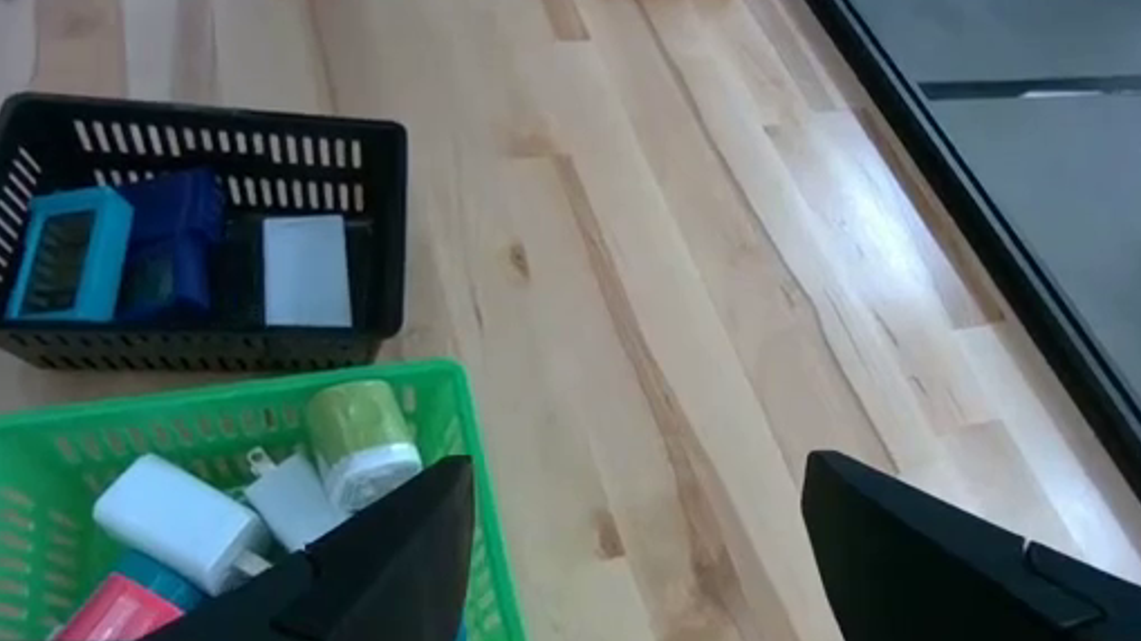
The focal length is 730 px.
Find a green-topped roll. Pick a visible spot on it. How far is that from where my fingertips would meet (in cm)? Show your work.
Where the fingertips would meet: at (660, 494), depth ≈ 10.9 cm
Green-topped roll: at (364, 431), depth ≈ 23.9 cm
Forward = object depth - fingertip depth = 23.9 - 10.9 = 13.0 cm
Right of the fingertips ≈ -8.4 cm
Down from the fingertips ≈ 0.2 cm
Total distance = √(forward² + right² + down²) = √(13.0² + (-8.4)² + 0.2²) = 15.5 cm
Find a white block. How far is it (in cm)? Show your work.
Pixel: (305, 270)
Edge pixels: (265, 272), (346, 272)
Size in the image = 346 - 265 = 81 px
Actual size ≈ 3.3 cm
Distance from the camera = focal length · actual size / size in the image = 730 · 3.3 / 81 = 29.7 cm
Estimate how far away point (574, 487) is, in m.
0.312
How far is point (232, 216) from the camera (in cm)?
33.3
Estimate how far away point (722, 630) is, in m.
0.295
